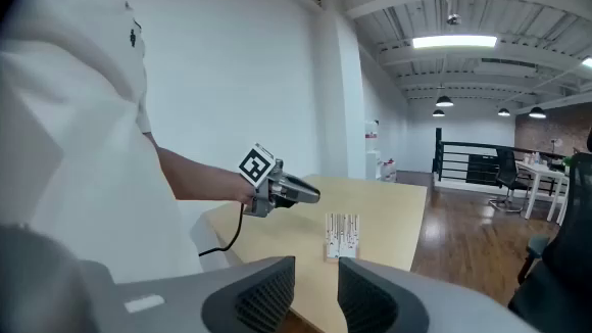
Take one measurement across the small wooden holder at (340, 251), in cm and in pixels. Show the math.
True span: about 9.3 cm
Edge pixels: (326, 236), (358, 236)
Apparent span = 358 - 326 = 32 px
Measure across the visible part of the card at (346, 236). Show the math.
True span: about 9.3 cm
Edge pixels: (326, 236), (358, 236)
Apparent span = 358 - 326 = 32 px
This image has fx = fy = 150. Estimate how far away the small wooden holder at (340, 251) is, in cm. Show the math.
Depth = focal length * true span / apparent span = 150 * 9.3 / 32 = 43.6 cm
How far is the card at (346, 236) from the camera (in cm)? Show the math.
Depth = focal length * true span / apparent span = 150 * 9.3 / 32 = 43.6 cm
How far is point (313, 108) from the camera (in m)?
1.41
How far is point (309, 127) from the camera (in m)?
1.40
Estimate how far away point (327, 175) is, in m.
1.70
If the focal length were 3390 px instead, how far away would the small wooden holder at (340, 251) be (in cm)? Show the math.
Depth = focal length * true span / apparent span = 3390 * 9.3 / 32 = 985.2 cm
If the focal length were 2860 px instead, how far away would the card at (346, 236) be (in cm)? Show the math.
Depth = focal length * true span / apparent span = 2860 * 9.3 / 32 = 831.2 cm
